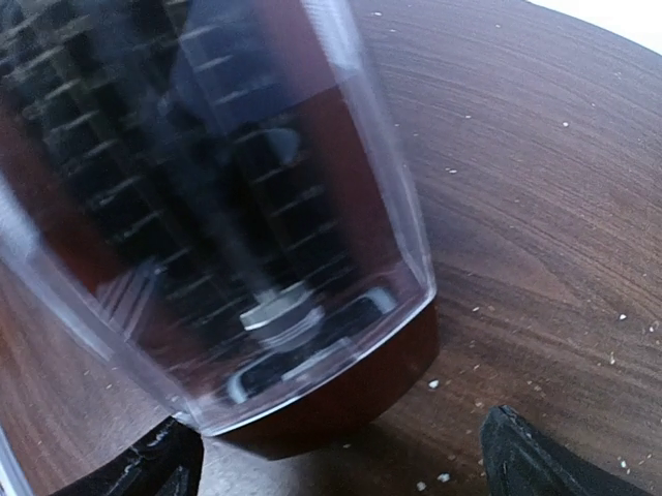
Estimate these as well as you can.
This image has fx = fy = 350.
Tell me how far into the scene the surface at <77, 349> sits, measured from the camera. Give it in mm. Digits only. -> 169
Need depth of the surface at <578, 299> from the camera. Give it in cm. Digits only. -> 14.9
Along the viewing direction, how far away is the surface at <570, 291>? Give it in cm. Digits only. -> 15.2
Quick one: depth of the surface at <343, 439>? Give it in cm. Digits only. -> 13.3
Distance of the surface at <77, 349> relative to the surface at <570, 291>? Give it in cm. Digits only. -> 28.3
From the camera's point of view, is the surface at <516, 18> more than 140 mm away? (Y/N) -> Y
